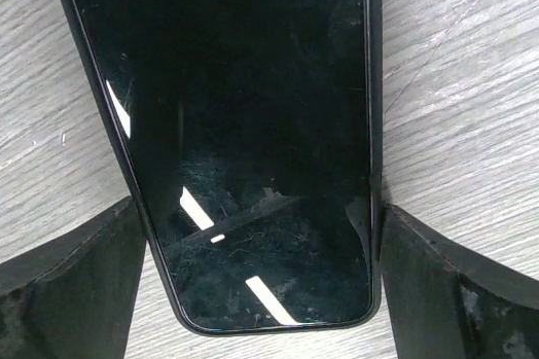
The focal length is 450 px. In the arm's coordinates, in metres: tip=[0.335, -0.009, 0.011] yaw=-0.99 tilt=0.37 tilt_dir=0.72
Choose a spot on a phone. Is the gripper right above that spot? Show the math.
Phone: at (221, 2)
Going straight down, the gripper lands at: (261, 211)
Gap right in the image ≈ -0.008 m
Gap up in the image ≈ 0.070 m
Image right, in the arm's axes = (cos(yaw), sin(yaw)) = (cos(-0.99), sin(-0.99)) = (0.549, -0.836)
Image up, in the arm's axes = (-sin(yaw), cos(yaw)) = (0.836, 0.549)
Move = gap right · image right + gap up · image up = -0.008 · (0.549, -0.836) + 0.070 · (0.836, 0.549) = (0.054, 0.045) m
New position = tip + move = (0.335, -0.009) + (0.054, 0.045) = (0.389, 0.036) m
Length of the move = √(0.054² + 0.045²) = 0.070 m
Lined up (within 0.02 m)? 0.070 ≥ 0.02, so no
